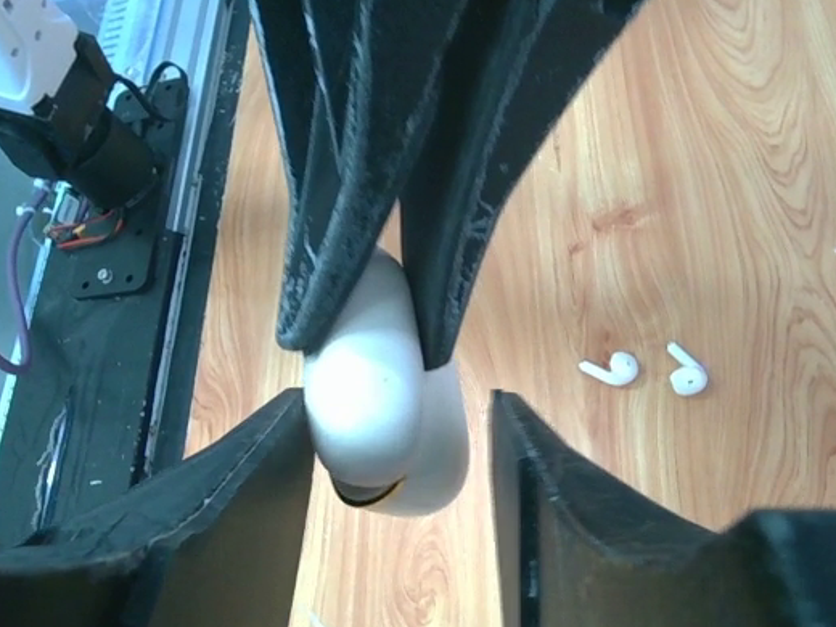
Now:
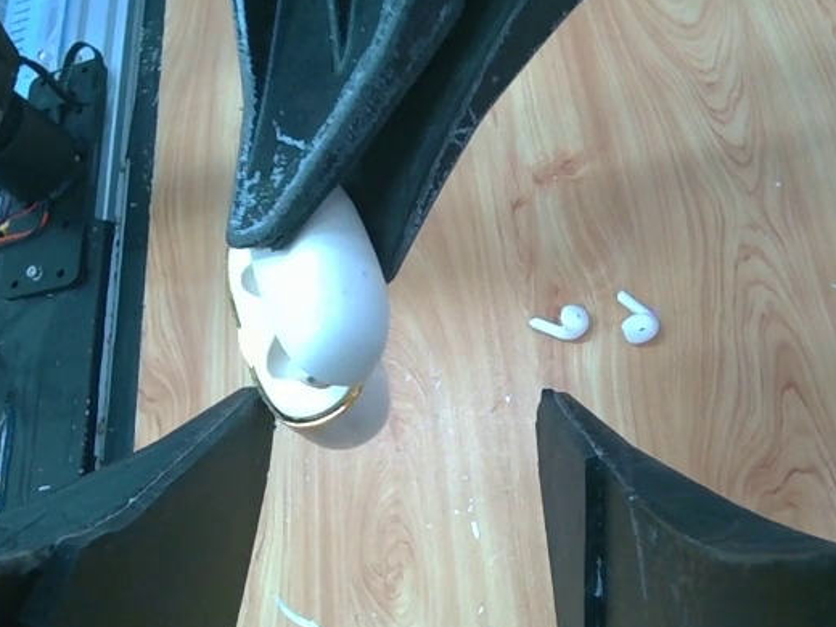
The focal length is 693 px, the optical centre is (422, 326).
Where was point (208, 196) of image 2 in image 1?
[274, 216]
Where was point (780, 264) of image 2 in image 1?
[834, 329]
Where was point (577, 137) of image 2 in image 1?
[638, 188]
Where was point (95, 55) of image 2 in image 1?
[180, 74]
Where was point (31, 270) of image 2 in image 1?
[102, 273]
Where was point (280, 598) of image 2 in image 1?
[313, 612]
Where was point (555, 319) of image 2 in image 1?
[604, 364]
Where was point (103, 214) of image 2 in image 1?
[174, 225]
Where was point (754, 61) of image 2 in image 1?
[820, 128]
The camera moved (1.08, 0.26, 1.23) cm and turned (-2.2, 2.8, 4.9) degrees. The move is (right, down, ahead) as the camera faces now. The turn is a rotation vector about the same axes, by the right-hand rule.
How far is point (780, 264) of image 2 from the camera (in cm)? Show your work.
Same point in image 1: (834, 329)
Lens distortion: small
With the camera's turn undone = (834, 329) rotated by (2.2, -2.8, -4.9) degrees = (788, 270)
Disparity in x = 788 - 780 = 8 px, too small to triangulate
Estimated depth ≈ 35.3 cm
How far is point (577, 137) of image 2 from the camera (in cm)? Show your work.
Same point in image 1: (638, 188)
Lens distortion: small
With the camera's turn undone = (638, 188) rotated by (2.2, -2.8, -4.9) degrees = (590, 146)
Disparity in x = 590 - 577 = 13 px
Pixels from centre = 590 - 422 = 168 px
Depth = (focal length × move right - pixels from centre × move ahead) / disparity = (693 × 1.08 - 168 × 1.23) / 13 = (748.44 - 206.64) / 13 = 541.8 / 13 = 41.7 cm
